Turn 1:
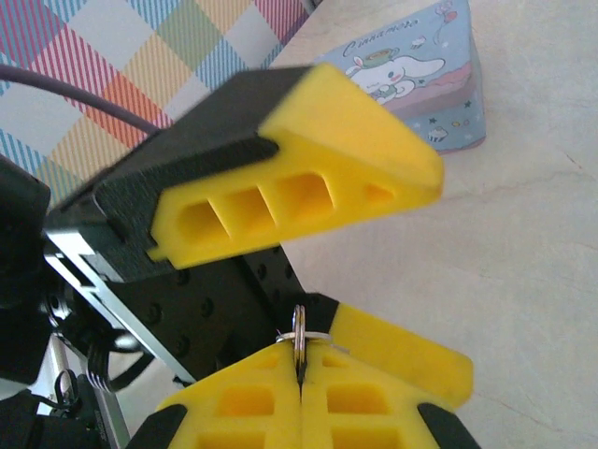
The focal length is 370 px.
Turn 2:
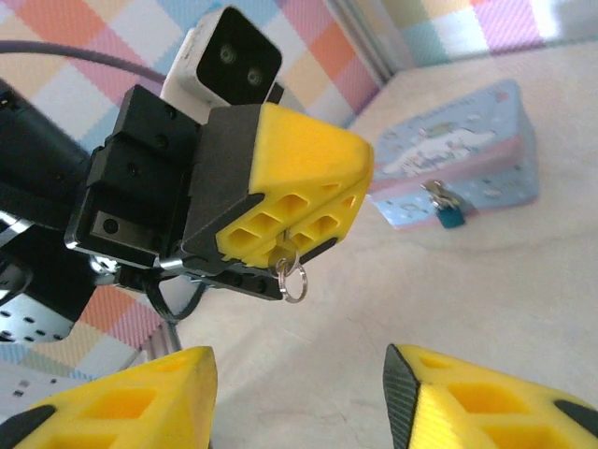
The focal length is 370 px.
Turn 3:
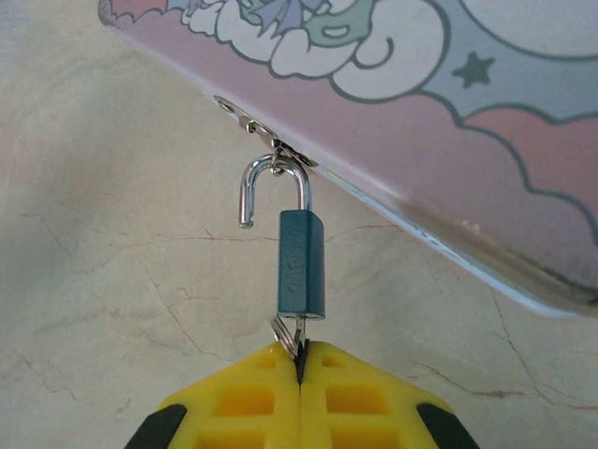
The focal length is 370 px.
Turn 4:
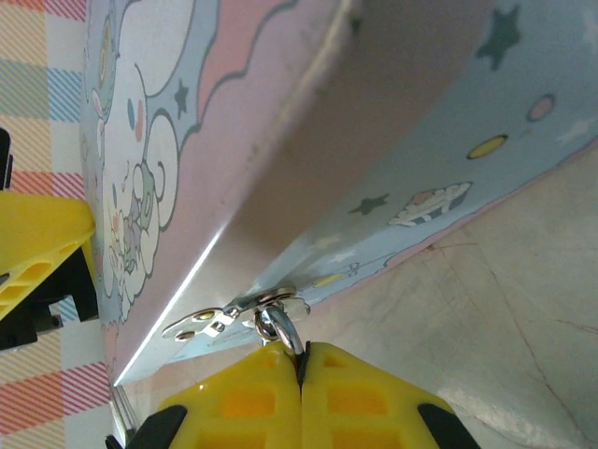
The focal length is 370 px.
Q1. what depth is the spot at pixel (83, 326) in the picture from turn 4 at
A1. 66 cm.

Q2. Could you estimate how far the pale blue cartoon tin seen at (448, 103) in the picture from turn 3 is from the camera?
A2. 6 cm.

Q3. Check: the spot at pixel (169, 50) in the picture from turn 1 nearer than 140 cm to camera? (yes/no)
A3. Yes.

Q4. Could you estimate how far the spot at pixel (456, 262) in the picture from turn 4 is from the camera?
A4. 10 cm.

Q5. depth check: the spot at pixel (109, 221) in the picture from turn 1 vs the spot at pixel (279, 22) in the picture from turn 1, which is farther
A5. The spot at pixel (279, 22) in the picture from turn 1.

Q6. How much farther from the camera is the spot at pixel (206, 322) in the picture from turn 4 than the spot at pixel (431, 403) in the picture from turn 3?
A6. 3 cm.

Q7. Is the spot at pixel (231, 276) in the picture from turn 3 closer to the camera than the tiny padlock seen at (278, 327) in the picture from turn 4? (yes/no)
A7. No.

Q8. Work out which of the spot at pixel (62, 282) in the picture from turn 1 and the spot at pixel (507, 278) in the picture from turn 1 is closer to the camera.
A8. The spot at pixel (62, 282) in the picture from turn 1.

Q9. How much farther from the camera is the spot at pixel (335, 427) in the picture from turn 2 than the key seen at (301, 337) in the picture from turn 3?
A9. 27 cm.

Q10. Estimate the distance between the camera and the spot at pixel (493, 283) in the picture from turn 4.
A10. 9 cm.

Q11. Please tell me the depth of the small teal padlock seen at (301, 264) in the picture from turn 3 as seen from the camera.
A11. 9 cm.

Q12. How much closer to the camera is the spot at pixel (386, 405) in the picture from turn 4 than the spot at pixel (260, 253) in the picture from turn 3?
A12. 9 cm.

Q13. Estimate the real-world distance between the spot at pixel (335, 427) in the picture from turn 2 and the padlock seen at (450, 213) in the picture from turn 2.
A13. 26 cm.

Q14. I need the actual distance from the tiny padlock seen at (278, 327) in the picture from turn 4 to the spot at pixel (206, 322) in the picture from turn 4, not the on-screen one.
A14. 2 cm.

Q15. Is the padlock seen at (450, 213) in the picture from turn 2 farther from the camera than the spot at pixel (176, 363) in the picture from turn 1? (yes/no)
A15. Yes.

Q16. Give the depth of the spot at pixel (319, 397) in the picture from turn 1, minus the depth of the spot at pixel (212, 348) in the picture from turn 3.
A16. -9 cm.

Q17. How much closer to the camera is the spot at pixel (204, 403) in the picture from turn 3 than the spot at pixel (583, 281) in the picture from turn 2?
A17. 24 cm.

